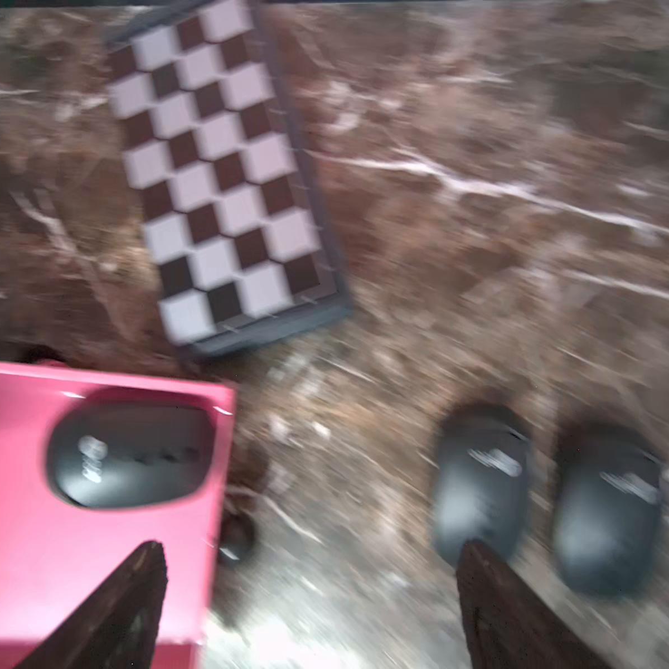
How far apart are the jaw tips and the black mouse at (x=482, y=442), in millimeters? 166 millimeters in a straight line.
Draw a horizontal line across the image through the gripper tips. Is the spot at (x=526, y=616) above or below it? The spot at (x=526, y=616) appears below the gripper tips in the image.
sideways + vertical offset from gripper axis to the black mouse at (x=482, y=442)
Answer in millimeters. You'd move 103 millimeters right and 61 millimeters down.
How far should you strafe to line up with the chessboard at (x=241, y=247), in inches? Estimate: 1.8 inches left.
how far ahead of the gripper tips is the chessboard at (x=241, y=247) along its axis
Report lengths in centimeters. 18.8 centimeters along the approach axis.
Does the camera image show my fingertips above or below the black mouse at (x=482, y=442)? The fingertips appear below the black mouse at (x=482, y=442) in the camera image.
